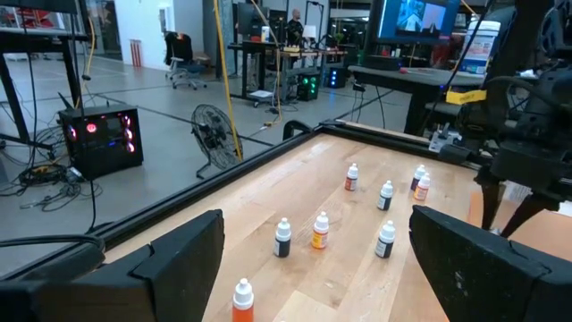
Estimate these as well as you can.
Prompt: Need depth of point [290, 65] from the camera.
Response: Looks like 3.74 meters.

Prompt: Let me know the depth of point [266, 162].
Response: 0.60 meters, roughly.

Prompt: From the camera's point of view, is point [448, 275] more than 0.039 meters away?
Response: Yep.

